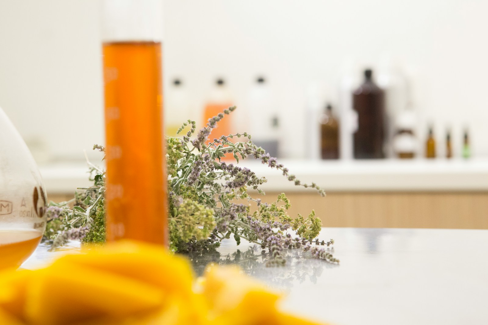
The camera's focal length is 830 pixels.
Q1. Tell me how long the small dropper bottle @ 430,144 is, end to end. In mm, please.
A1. 75mm

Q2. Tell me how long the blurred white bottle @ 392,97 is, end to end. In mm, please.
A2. 245mm

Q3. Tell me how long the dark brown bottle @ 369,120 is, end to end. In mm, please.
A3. 207mm

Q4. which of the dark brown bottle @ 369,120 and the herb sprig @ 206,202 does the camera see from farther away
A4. the dark brown bottle

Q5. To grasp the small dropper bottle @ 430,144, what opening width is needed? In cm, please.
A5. 2.2cm

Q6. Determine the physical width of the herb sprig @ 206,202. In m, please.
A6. 0.164m

